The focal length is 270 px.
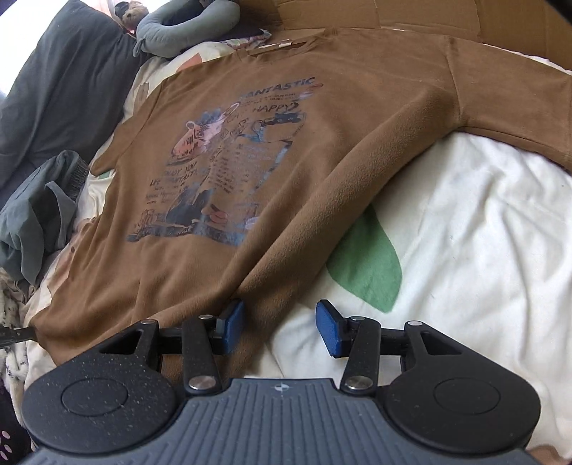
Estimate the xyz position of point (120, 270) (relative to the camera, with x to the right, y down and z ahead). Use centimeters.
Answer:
(-18.2, 2.9, 25.3)

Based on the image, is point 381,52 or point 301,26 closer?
point 381,52

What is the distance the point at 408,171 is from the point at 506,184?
81 millimetres

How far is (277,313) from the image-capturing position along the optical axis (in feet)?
0.521

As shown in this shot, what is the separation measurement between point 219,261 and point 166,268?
0.059 meters

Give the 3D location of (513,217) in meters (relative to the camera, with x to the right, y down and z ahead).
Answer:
(0.156, -0.018, 0.131)

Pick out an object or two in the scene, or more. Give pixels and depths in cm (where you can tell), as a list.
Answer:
- grey neck pillow (186, 28): 43.6 cm
- dark pillow (60, 85)

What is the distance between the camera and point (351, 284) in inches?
6.41

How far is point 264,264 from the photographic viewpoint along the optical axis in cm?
15.2

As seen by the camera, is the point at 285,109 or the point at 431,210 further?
the point at 285,109

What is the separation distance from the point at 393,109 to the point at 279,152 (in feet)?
0.379

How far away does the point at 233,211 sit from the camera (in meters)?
0.224

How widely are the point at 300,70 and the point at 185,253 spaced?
11.01 inches

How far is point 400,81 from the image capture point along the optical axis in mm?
223

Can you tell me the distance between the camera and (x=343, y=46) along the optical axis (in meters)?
0.305

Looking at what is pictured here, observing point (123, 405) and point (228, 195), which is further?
point (228, 195)

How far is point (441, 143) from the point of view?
18.0 centimetres

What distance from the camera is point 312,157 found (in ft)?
0.697
